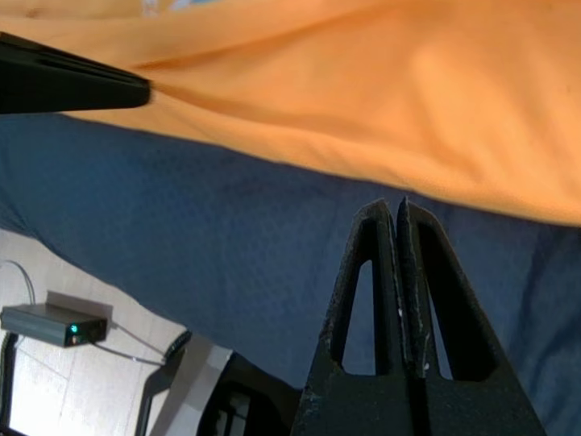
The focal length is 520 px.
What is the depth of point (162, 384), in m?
0.78
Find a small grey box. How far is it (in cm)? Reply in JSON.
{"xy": [55, 324], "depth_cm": 108.3}
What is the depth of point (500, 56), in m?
0.23
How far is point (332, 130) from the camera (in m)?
0.26
